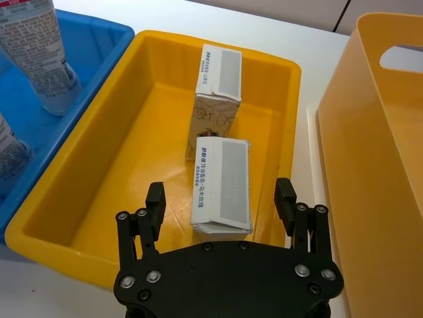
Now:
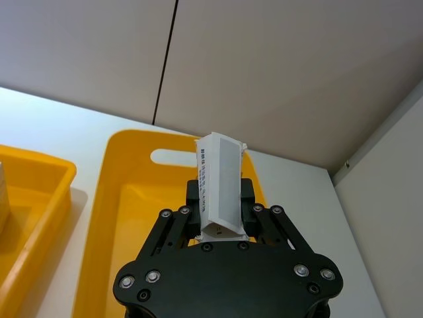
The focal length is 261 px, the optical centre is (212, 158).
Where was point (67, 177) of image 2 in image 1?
[293, 83]
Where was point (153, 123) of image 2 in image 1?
[335, 30]
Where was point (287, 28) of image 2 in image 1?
out of view
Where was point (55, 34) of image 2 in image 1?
out of view
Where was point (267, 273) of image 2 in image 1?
on the gripper
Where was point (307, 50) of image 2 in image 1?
out of view
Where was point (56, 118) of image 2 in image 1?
[235, 31]
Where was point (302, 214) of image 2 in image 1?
out of view
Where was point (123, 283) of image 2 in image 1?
on the gripper
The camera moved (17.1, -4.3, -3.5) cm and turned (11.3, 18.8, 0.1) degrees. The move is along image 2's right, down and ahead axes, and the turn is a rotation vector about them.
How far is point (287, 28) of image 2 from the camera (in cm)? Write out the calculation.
Match in image 1: out of view, so can't triangulate
Estimated depth ≈ 37.8 cm
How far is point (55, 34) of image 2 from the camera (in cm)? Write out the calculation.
Match in image 1: out of view, so can't triangulate
Estimated depth ≈ 40.8 cm
